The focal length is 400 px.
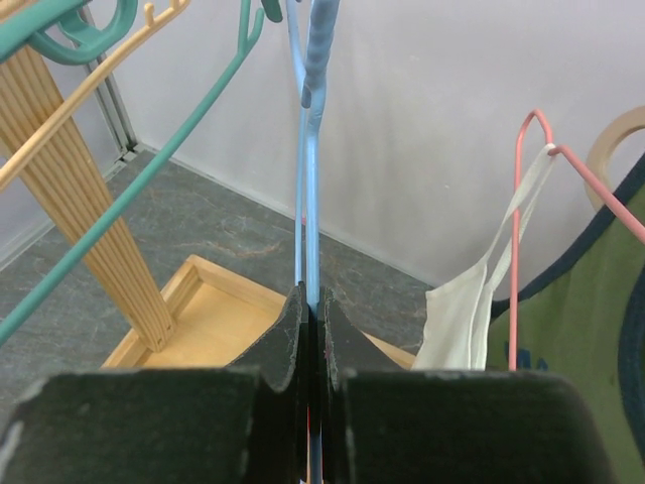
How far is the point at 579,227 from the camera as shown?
0.475 m

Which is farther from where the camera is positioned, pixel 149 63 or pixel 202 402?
pixel 149 63

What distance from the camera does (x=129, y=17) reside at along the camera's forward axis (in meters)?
0.171

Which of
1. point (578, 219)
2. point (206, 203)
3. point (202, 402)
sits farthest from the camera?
point (206, 203)

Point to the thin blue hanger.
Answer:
[310, 151]

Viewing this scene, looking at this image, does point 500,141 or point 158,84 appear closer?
point 500,141

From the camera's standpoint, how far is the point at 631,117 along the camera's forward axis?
28.0 cm

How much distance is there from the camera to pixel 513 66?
384mm

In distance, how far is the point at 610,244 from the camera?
10.67 inches

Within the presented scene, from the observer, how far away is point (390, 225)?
63.3 centimetres

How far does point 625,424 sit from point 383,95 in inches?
15.31

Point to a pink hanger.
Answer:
(517, 233)

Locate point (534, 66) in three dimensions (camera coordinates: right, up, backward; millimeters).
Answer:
(206, 170, -376)

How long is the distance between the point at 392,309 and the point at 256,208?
11.86 inches

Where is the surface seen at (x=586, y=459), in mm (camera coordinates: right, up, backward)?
(21, -17, -30)

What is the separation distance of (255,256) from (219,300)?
0.328ft

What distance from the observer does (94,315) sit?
57.8 cm

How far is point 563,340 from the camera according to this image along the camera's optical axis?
1.015 ft

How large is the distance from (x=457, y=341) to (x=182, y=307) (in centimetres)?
41.6
